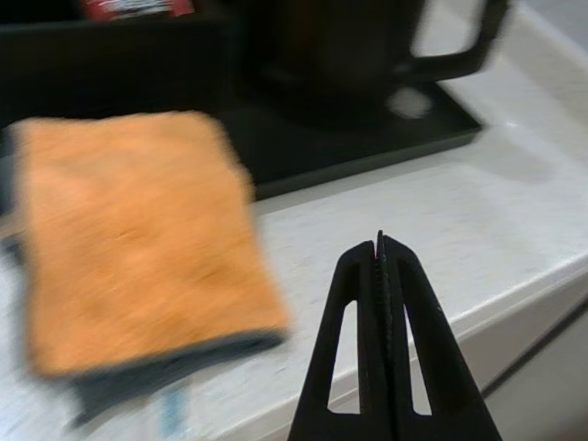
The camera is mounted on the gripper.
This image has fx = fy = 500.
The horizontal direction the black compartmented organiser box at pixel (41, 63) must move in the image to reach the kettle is right.
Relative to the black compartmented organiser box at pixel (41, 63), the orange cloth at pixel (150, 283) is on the right in the image.
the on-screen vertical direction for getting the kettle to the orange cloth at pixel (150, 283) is down
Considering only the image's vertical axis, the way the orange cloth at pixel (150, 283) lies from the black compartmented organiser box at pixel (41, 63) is down.
